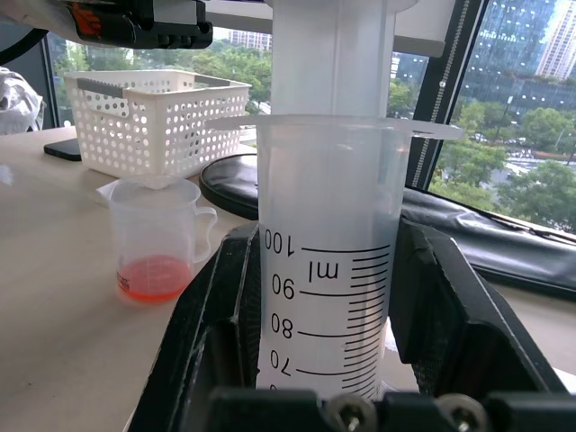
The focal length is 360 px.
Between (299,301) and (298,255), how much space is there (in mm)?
12

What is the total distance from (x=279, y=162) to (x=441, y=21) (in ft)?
2.090

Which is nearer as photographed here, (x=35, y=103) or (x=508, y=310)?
(x=508, y=310)

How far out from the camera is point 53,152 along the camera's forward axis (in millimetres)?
506

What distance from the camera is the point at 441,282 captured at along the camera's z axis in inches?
2.63

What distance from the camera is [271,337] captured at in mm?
90

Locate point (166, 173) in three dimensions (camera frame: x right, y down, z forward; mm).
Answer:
(-146, -53, 437)

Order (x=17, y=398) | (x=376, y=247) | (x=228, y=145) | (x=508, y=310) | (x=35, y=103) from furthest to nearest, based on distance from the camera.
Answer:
(x=35, y=103), (x=228, y=145), (x=17, y=398), (x=376, y=247), (x=508, y=310)

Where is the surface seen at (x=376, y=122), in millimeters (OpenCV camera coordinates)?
(20, -21, 78)

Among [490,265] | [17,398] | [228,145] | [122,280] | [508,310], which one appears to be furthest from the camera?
[228,145]

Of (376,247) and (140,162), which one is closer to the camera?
(376,247)

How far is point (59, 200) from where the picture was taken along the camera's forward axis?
0.399m

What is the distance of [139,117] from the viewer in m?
0.406

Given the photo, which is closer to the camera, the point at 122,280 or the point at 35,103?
the point at 122,280

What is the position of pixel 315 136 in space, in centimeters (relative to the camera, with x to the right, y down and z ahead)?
(0.7, -1.8, 7.8)

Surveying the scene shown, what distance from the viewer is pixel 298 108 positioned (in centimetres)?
8.5

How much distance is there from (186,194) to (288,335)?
22.2cm

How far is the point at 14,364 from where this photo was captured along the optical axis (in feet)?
0.680

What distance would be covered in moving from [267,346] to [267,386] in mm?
12

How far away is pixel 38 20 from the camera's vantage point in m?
0.122

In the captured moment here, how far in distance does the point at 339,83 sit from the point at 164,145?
0.375 meters

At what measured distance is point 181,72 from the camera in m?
0.587
